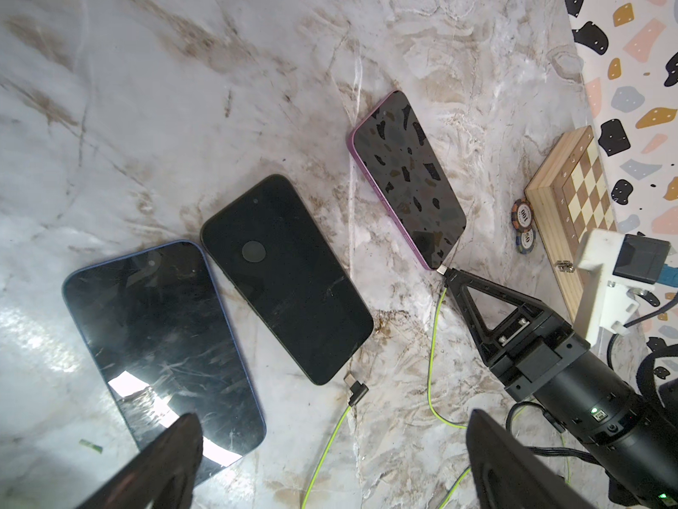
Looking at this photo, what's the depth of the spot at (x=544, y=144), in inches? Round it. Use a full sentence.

The camera sees the spot at (x=544, y=144) at a depth of 15in.

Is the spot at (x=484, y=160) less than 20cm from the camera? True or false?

false

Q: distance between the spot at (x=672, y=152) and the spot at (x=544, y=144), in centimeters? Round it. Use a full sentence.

From the spot at (x=672, y=152) to the spot at (x=544, y=144) it is 24cm.

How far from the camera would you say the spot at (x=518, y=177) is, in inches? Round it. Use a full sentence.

The spot at (x=518, y=177) sits 14in from the camera.

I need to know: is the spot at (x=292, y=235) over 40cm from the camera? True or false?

false

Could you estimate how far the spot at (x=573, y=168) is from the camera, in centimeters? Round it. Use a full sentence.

The z-distance from the camera to the spot at (x=573, y=168) is 36cm.

